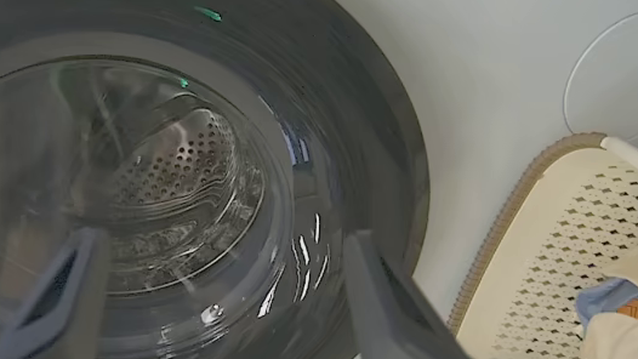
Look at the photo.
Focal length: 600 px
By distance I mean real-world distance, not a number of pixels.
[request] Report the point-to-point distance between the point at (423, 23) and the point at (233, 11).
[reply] 14.1 cm
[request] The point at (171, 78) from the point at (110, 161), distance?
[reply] 9.0 cm
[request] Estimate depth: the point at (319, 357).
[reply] 51.1 cm
